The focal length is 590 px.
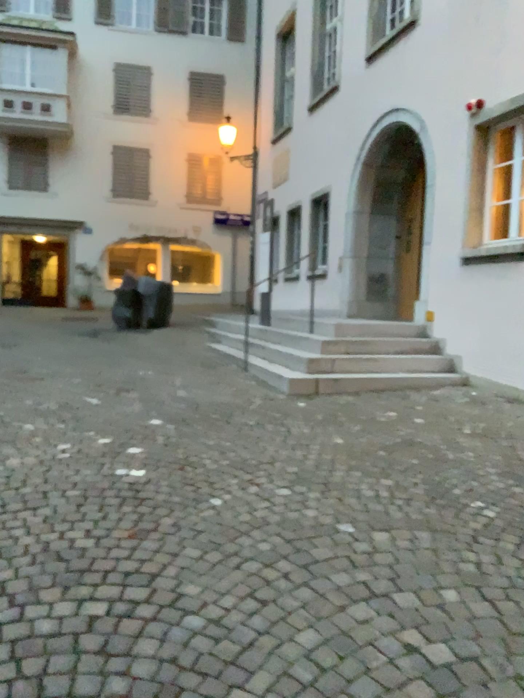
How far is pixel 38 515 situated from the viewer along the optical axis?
301cm

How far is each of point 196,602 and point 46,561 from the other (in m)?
0.74

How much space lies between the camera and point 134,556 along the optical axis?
2.62 m

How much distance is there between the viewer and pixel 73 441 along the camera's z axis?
415 cm

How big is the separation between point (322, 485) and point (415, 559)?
0.91 m

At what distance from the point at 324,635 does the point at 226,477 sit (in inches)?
61.2

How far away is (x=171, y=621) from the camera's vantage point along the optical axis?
218 centimetres

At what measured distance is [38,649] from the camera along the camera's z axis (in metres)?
2.00

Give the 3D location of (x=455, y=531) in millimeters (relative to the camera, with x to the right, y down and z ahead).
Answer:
(974, 952, 2934)

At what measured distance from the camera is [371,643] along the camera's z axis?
208cm

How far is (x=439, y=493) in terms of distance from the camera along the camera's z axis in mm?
3404

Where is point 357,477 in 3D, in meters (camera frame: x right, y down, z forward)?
(0.60, 0.84, 3.63)

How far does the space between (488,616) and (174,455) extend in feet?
7.37

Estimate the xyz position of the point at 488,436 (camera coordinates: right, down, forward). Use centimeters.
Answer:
(173, 72, 447)

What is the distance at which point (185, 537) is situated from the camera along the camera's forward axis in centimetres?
281

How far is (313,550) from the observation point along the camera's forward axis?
8.90 feet
